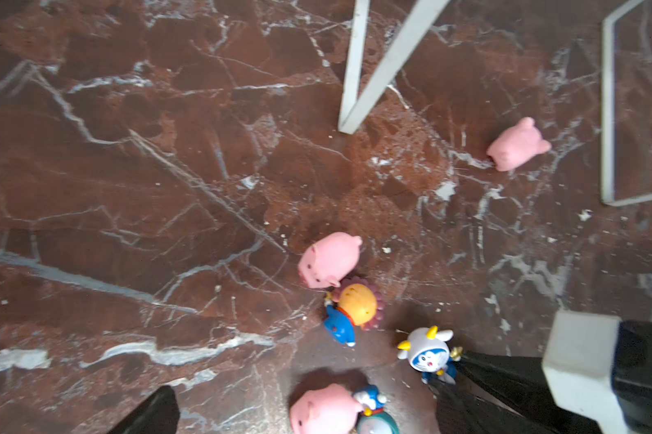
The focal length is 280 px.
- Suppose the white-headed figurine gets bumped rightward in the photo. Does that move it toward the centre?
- no
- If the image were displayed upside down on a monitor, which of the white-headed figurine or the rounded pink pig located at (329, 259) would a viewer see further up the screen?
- the white-headed figurine
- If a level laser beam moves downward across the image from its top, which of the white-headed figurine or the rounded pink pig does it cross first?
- the rounded pink pig
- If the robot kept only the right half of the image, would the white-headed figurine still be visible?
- yes
